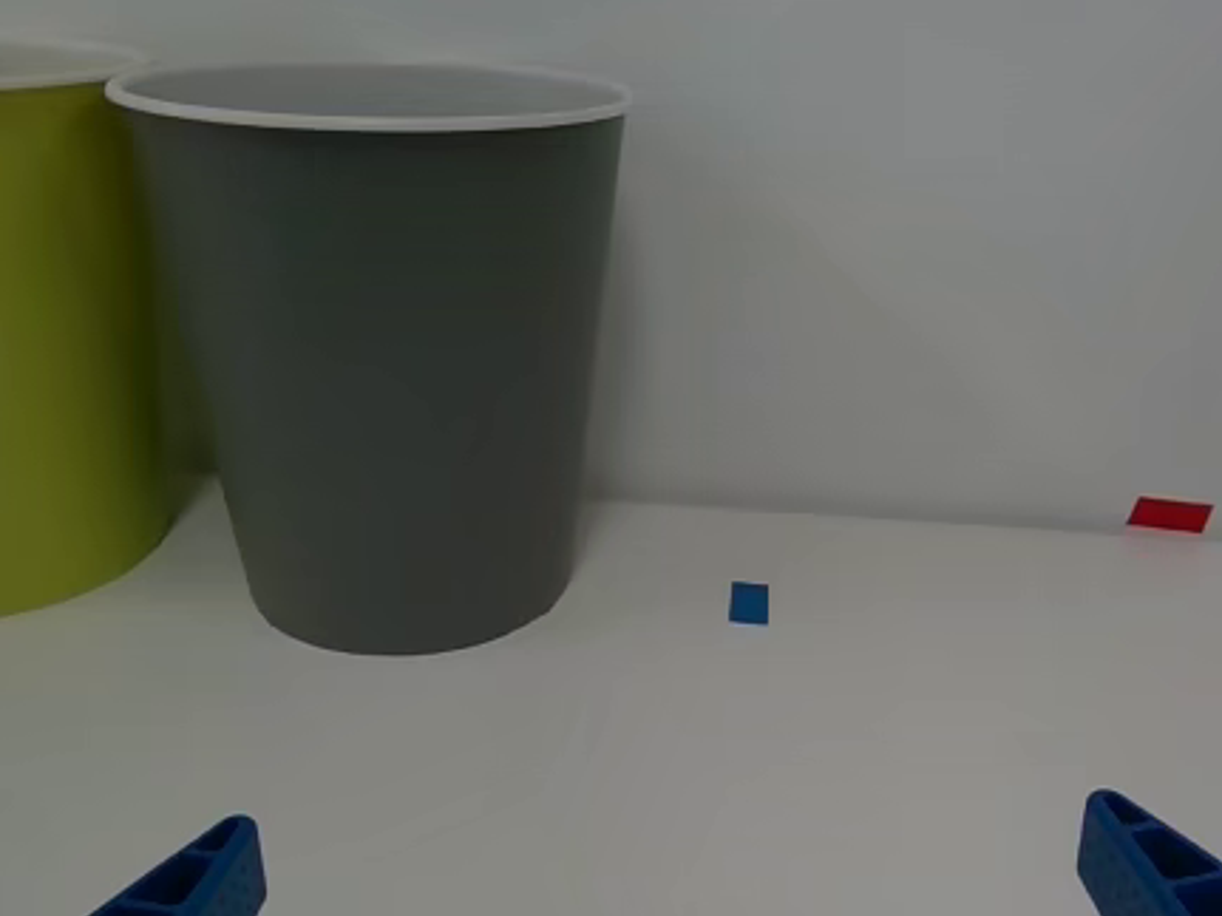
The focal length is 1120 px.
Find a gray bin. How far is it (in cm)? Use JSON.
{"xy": [406, 372], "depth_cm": 42.3}
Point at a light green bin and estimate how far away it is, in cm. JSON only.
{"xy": [63, 344], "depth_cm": 48.8}
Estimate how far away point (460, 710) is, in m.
0.463
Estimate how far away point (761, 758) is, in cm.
43.6
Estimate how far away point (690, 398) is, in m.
0.611
